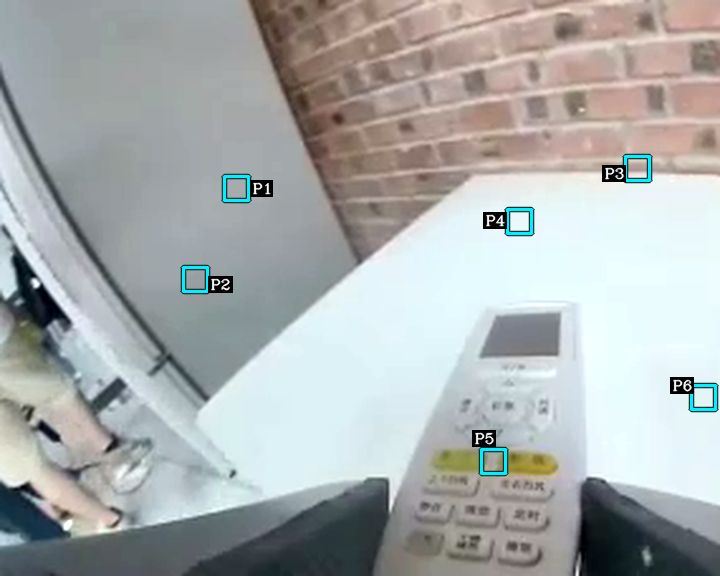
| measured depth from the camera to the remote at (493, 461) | 0.094m |
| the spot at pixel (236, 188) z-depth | 0.775m |
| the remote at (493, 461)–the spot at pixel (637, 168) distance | 0.569m |
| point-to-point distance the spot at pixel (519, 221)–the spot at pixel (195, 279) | 0.586m |
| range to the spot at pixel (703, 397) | 0.176m |
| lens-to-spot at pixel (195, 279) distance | 0.738m |
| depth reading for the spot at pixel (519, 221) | 0.468m |
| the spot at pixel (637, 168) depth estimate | 0.457m |
